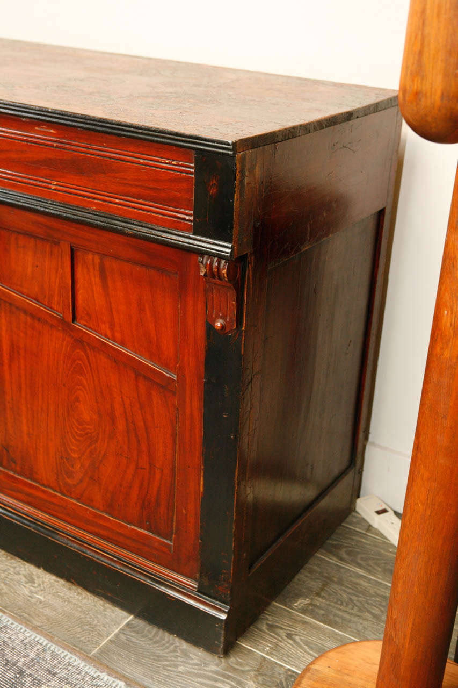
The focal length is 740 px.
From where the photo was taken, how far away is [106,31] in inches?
83.8

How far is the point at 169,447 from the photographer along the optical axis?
4.91 feet

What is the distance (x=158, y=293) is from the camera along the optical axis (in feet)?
4.58

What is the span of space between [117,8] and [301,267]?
1.09 metres

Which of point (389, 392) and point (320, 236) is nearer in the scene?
point (320, 236)

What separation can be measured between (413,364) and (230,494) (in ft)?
2.49

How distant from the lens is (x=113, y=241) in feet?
4.60

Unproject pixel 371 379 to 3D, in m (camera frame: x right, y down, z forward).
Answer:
(0.38, 0.09, 1.96)

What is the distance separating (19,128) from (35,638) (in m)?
1.06

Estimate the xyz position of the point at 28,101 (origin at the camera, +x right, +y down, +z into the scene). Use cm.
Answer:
(-36, -44, 135)

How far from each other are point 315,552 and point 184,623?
464 mm

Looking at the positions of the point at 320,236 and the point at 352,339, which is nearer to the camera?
the point at 320,236

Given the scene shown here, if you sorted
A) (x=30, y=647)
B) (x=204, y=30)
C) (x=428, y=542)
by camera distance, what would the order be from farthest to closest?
(x=204, y=30), (x=30, y=647), (x=428, y=542)

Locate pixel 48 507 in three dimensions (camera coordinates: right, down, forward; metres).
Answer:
(-0.42, 0.38, 1.74)

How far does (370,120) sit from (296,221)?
0.33 m

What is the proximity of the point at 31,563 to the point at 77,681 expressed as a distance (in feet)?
1.29

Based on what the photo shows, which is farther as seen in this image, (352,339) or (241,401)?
(352,339)

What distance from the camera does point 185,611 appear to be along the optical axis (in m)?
1.57

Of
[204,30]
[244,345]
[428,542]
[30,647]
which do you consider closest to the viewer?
[428,542]

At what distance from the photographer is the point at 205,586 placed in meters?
1.53

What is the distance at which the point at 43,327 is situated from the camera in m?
1.59

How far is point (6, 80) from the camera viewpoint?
155 cm

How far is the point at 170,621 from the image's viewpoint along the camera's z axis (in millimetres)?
1610
